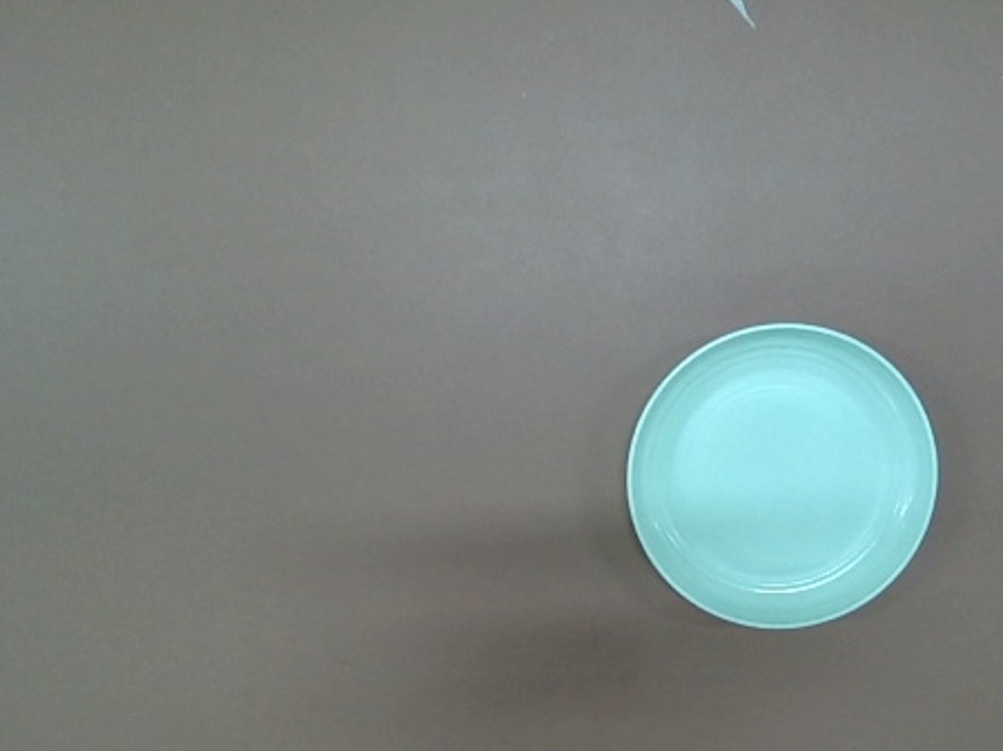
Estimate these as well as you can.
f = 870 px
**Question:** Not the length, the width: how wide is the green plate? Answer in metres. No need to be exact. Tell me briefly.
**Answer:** roughly 0.20 meters

